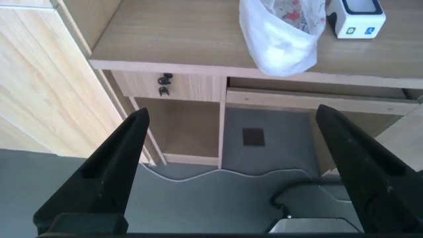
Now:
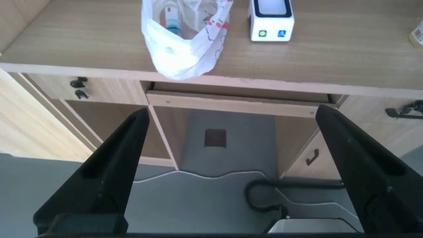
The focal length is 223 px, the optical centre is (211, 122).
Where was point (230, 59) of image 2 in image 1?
[322, 56]
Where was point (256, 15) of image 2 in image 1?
[348, 12]
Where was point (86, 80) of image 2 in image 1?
[171, 77]
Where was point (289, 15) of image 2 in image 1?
[380, 12]
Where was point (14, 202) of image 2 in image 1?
hidden
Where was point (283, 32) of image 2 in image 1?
[372, 29]
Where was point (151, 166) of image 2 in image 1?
[194, 165]
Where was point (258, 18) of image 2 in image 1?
[350, 16]
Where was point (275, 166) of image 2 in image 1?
[317, 164]
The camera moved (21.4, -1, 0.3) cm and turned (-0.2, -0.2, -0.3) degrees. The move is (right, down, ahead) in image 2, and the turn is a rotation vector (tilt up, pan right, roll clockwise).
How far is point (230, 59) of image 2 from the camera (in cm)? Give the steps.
In image 1: (322, 56)
Lens distortion: small
With the camera's turn undone = (322, 56) rotated by (0.2, 0.2, 0.3) degrees = (323, 56)
Parallax in x = 323 - 230 = 93 px
Pixels from centre = 323 - 211 = 112 px
Depth = (focal length * move right - pixels from centre * move ahead) / parallax = (223 * 21.4 - 112 * 0.3) / 93 = (4772.2 - 33.6) / 93 = 4738.6 / 93 = 51.0 cm
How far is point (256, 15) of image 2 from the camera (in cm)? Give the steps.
In image 1: (348, 12)
Lens distortion: small
With the camera's turn undone = (348, 12) rotated by (0.2, 0.2, 0.3) degrees = (350, 12)
Parallax in x = 350 - 256 = 94 px
Pixels from centre = 350 - 211 = 139 px
Depth = (focal length * move right - pixels from centre * move ahead) / parallax = (223 * 21.4 - 139 * 0.3) / 94 = (4772.2 - 41.7) / 94 = 4730.5 / 94 = 50.3 cm
